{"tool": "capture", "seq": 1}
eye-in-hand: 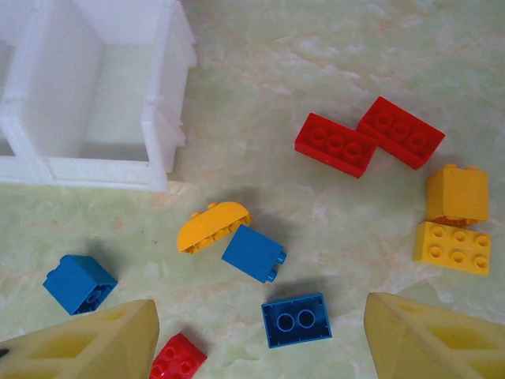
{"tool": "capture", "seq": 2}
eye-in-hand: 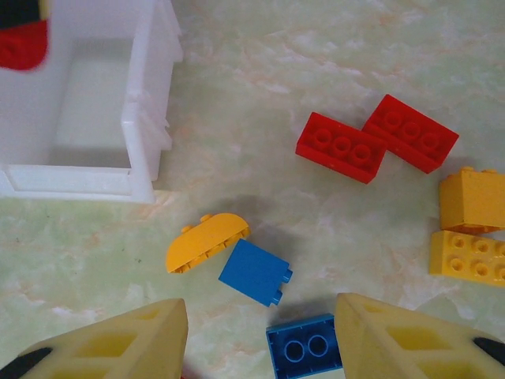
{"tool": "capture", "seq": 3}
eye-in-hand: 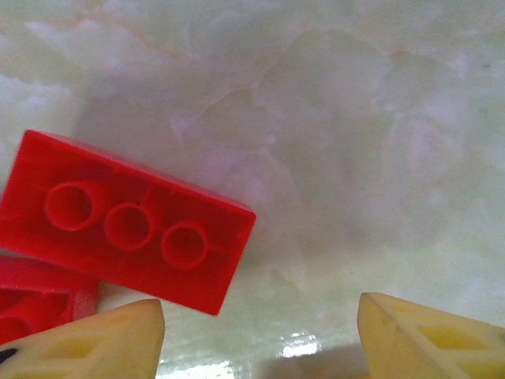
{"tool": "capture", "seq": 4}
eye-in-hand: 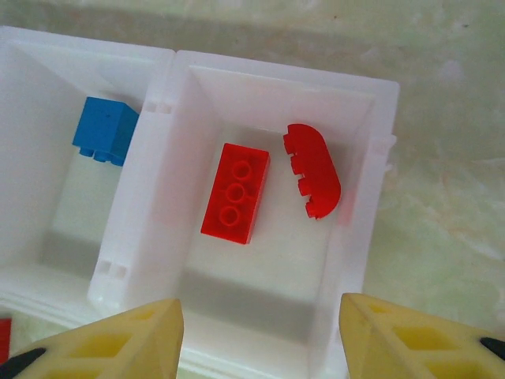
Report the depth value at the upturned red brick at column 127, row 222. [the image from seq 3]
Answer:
8.6 cm
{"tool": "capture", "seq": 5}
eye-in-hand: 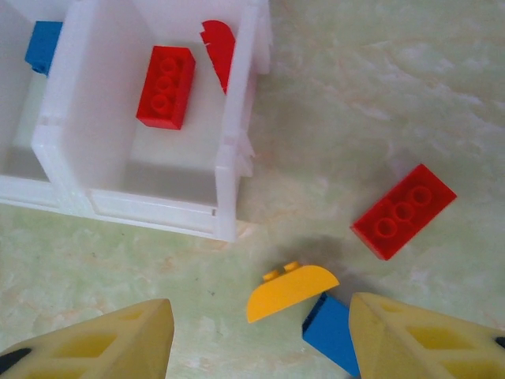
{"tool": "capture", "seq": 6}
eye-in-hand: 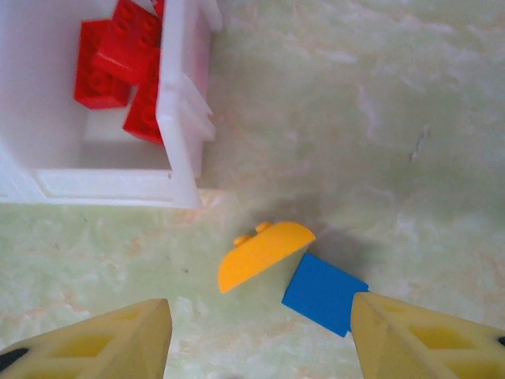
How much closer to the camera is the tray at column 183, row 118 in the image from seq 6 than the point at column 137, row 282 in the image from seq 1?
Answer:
11.1 cm
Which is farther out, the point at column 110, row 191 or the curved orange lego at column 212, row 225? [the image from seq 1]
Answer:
The point at column 110, row 191
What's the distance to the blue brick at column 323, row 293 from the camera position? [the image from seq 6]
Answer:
17.0 cm
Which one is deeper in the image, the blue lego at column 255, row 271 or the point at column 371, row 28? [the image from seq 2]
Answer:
The point at column 371, row 28
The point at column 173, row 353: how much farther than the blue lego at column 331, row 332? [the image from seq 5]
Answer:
4.2 cm
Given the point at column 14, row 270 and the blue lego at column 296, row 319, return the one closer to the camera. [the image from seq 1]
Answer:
The blue lego at column 296, row 319
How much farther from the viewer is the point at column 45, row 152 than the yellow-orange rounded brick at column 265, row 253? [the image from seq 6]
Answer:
2.9 cm
